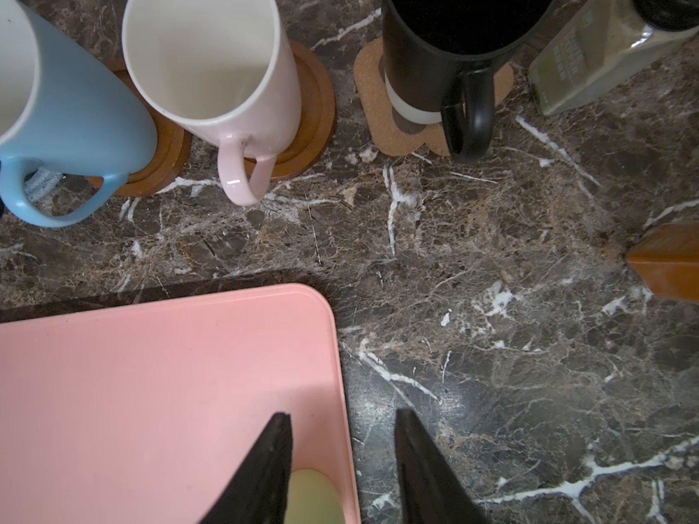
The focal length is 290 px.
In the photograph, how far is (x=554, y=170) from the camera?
0.244 meters

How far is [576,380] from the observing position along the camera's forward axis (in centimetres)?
25.0

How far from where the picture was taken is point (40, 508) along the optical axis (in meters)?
0.277

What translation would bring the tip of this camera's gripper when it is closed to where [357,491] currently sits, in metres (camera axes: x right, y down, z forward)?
(0.009, 0.141, 0.168)

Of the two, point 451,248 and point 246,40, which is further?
point 451,248

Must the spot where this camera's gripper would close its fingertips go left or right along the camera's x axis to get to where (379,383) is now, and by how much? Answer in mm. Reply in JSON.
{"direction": "right", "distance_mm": 29}

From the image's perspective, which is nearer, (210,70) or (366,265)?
(210,70)

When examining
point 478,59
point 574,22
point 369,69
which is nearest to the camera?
point 478,59

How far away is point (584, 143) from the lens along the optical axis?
241mm

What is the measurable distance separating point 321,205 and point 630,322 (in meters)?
0.271

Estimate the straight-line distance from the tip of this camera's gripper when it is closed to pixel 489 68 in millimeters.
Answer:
167

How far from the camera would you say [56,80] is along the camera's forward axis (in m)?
0.154

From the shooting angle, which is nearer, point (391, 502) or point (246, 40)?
point (246, 40)

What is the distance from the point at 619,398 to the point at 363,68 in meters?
0.333

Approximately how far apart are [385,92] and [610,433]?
32.4 centimetres

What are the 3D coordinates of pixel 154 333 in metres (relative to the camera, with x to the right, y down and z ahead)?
(-0.176, 0.060, 0.263)

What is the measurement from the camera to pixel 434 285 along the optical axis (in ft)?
0.827

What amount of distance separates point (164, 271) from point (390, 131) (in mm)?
230

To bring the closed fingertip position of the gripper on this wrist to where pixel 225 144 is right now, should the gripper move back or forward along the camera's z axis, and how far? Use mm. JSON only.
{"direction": "forward", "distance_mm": 64}

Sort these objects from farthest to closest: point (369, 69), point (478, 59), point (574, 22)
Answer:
point (369, 69), point (574, 22), point (478, 59)

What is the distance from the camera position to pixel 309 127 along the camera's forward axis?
0.792 ft

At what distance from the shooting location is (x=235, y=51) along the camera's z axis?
0.200 metres

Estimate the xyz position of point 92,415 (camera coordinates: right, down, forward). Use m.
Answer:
(-0.239, 0.134, 0.270)

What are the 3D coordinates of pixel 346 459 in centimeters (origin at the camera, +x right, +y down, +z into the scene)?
(-0.3, 16.0, 25.7)

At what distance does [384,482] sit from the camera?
10.29 inches

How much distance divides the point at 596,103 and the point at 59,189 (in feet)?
1.547

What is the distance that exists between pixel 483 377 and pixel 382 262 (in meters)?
0.125
